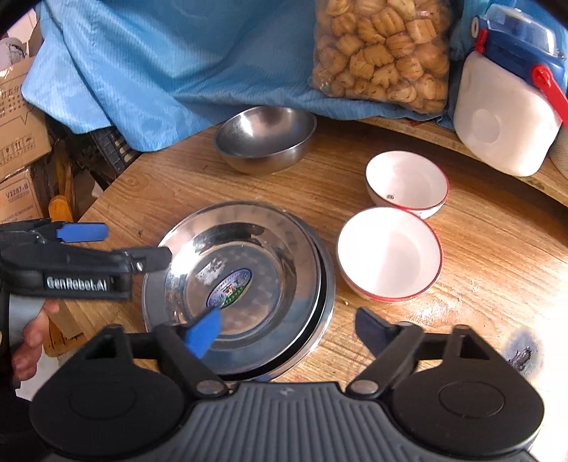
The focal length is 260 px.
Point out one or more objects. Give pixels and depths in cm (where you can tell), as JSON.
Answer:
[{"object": "blue cloth", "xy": [159, 64], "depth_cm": 31.4}, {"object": "oval sticker", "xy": [230, 288], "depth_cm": 22.9}, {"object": "white jug", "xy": [503, 117]}, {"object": "steel bowl", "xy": [266, 139], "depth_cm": 32.3}, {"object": "round wooden table", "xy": [497, 256], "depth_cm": 21.1}]

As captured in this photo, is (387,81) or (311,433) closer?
(311,433)

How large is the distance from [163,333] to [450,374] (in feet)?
0.296

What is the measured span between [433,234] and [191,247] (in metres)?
0.221

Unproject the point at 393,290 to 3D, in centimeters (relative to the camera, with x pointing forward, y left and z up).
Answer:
(18.8, -8.2, -3.4)

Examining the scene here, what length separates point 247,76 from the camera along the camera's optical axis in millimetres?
342

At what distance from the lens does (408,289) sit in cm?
18.4

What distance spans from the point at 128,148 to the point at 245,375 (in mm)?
471

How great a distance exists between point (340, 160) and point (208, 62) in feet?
0.901

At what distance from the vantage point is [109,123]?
0.327m

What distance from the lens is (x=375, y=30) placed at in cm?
17.9

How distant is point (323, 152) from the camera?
1.080ft

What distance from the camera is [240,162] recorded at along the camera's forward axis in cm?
27.6

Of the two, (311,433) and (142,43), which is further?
(142,43)

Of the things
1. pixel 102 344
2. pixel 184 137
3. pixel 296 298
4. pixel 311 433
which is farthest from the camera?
pixel 184 137

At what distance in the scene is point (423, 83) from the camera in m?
0.203

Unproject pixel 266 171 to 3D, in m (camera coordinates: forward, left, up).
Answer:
(0.291, 0.024, 0.085)

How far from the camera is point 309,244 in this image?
21.7cm
